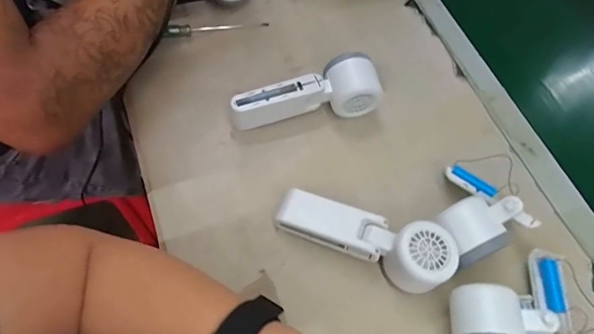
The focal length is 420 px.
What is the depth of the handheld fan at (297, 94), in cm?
46.2
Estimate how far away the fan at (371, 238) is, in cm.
39.7
